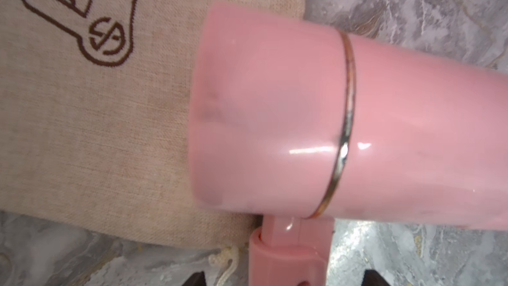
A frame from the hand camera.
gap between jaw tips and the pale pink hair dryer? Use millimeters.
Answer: 69 mm
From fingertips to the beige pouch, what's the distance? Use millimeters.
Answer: 151 mm
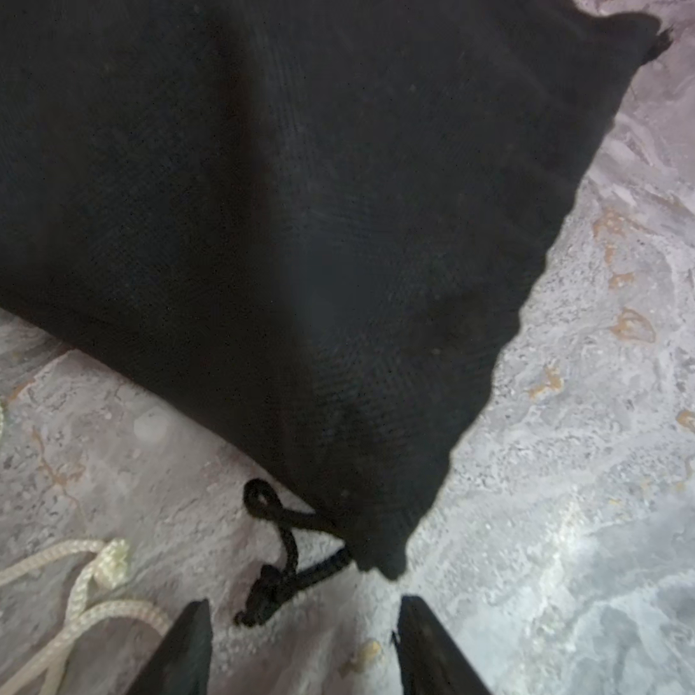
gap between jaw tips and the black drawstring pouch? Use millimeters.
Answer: 83 mm
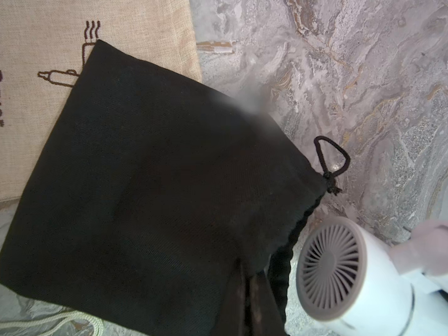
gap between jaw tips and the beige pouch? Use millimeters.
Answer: 279 mm
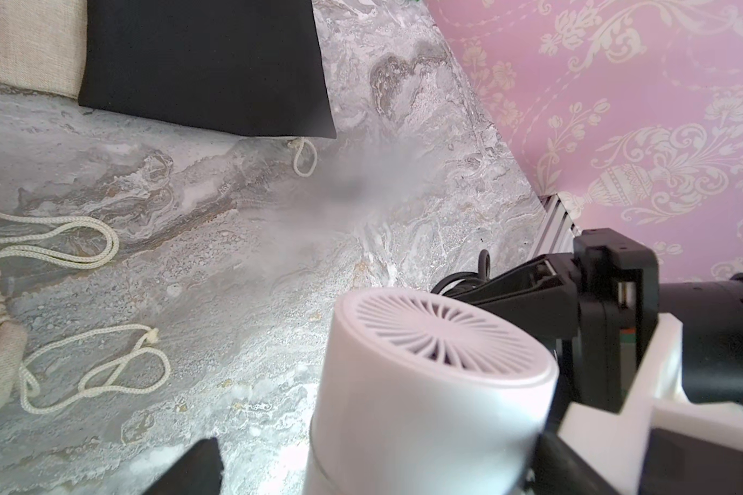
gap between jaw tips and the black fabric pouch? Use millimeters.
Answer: 361 mm
